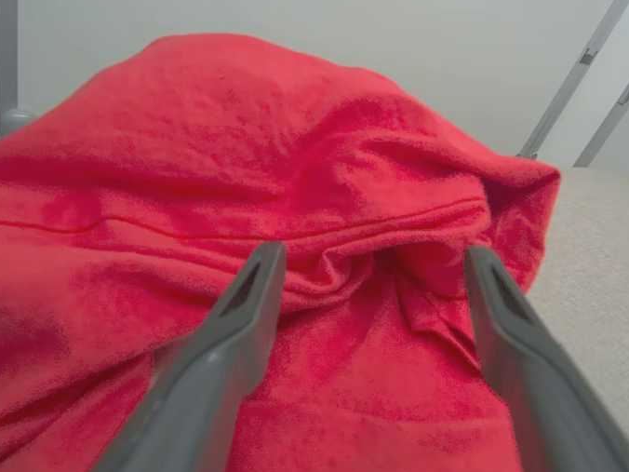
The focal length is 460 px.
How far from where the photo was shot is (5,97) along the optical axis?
20.16 inches

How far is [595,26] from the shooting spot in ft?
3.106

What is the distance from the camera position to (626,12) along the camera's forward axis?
0.873 meters

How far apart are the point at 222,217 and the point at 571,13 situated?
3.401ft

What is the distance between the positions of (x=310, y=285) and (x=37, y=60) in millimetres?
507

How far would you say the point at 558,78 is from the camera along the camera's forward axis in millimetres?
1008

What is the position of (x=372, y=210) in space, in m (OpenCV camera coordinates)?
(0.017, -0.007, 0.134)

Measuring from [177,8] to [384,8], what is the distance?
29.8 centimetres

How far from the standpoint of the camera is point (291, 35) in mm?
621

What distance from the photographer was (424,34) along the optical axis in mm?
731

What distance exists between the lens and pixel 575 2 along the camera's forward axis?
859mm

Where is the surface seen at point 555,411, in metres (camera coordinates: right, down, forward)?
(0.036, 0.026, 0.063)

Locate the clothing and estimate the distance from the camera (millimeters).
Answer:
(205,209), 140 millimeters

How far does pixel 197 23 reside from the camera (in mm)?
553
